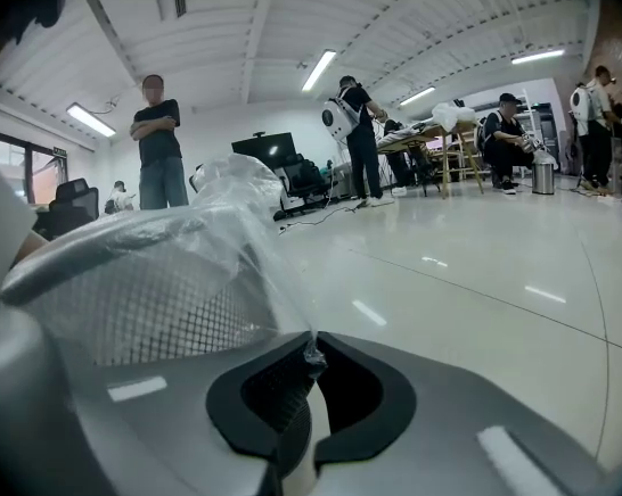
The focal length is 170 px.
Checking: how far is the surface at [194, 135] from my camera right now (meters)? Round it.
2.9 metres
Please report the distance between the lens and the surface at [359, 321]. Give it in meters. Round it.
0.3 metres
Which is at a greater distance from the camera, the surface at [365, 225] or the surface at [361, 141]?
the surface at [361, 141]
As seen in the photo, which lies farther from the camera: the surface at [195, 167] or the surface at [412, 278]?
the surface at [195, 167]
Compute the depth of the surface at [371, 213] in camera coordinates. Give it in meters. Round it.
1.5 metres
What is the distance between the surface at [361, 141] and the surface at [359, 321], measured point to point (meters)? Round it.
1.9 metres
